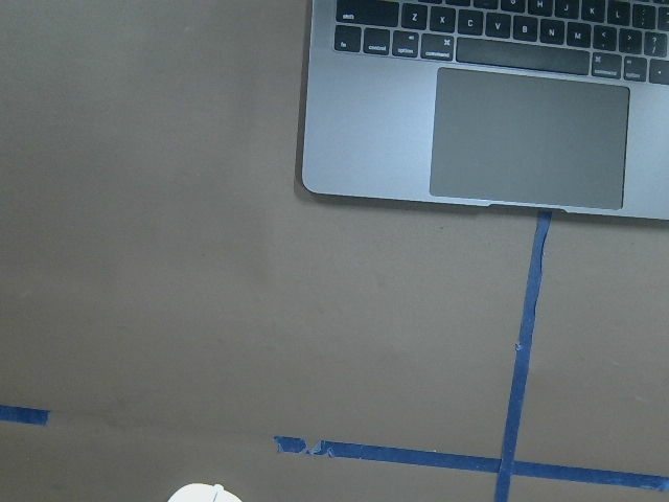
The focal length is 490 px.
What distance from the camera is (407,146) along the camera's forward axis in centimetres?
32.5

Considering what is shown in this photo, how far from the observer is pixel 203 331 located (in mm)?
318

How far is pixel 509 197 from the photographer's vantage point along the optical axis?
13.06 inches

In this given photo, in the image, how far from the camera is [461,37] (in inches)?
12.85

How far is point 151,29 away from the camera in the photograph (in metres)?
0.313

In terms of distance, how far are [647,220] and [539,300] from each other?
0.318 feet

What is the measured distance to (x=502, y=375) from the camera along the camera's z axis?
13.18 inches

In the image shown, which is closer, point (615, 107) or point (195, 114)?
point (195, 114)

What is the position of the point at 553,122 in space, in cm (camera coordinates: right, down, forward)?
(15.0, -9.0, 33.4)

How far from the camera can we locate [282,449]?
322mm

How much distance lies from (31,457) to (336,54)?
1.069ft

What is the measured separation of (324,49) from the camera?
32.0 centimetres

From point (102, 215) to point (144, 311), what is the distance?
6.7cm

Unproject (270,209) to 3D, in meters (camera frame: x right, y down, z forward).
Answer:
(-0.043, -0.029, 0.321)

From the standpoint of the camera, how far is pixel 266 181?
1.052ft

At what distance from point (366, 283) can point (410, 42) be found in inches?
6.45

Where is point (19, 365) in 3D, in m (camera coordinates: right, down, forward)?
(-0.201, 0.071, 0.308)

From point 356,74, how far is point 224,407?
9.29 inches

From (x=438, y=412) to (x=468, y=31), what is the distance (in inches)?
10.17

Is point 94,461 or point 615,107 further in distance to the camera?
point 615,107
